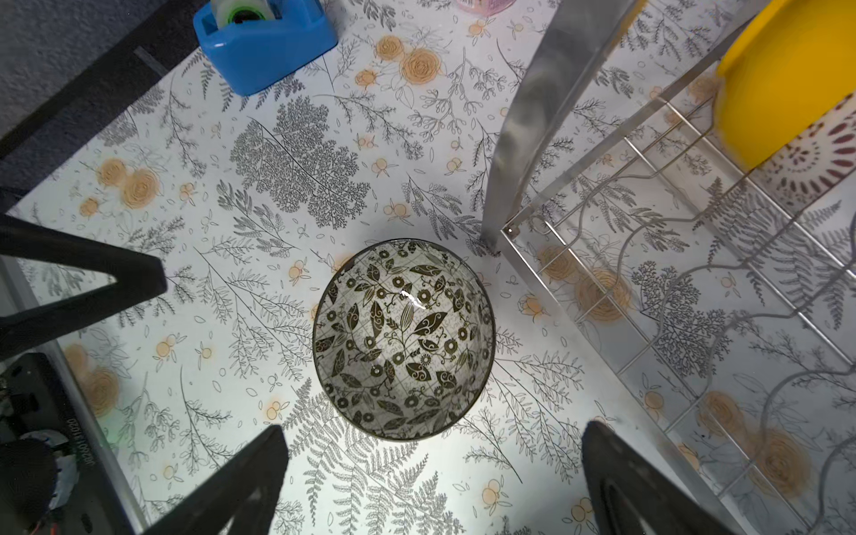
**Question:** If you stood where the camera is, facing the same way, which way, right or left, would you turn your head to look straight at the blue tape dispenser seen at [257, 49]?
**Answer:** Left

**Question:** When adding a border on one side to centre the blue tape dispenser seen at [257, 49], which side is left without a border, right or left?
**Answer:** Right

